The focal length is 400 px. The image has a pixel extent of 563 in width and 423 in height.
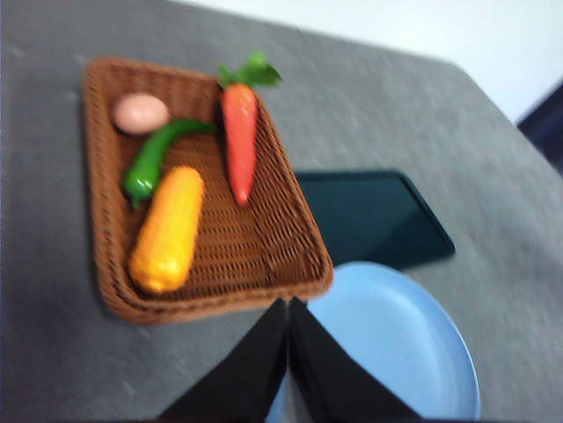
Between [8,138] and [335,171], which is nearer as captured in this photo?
[8,138]

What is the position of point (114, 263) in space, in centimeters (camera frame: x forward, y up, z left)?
(28.5, -3.7, 12.3)

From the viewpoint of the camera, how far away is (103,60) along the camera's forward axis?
1.354 feet

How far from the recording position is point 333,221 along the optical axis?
0.50m

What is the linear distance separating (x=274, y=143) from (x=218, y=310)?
0.22m

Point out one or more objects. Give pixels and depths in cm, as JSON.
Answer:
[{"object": "red-orange carrot", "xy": [240, 141], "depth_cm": 44.5}, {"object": "blue plate", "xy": [396, 334], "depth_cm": 44.1}, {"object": "flat black tray", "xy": [369, 215], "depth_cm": 54.2}, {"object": "brown wicker basket", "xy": [290, 256], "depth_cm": 39.6}, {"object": "orange-yellow corn", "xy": [168, 228], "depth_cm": 33.2}, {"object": "green pepper", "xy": [155, 158], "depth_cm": 39.2}]

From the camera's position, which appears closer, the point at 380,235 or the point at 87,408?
the point at 87,408

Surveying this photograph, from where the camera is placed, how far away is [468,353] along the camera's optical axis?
0.44 metres

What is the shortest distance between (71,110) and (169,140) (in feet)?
0.38

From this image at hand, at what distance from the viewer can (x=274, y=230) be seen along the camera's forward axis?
1.362 ft

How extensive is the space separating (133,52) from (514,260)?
25.26 inches

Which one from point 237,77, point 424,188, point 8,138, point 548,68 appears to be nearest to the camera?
point 8,138

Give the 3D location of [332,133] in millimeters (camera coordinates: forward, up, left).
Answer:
(631, 124, -69)

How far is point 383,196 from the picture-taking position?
58.2cm

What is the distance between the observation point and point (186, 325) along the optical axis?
1.140 ft

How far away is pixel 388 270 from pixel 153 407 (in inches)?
11.04

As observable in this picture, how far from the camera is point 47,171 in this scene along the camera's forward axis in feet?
1.25

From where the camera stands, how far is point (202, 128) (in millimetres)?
474
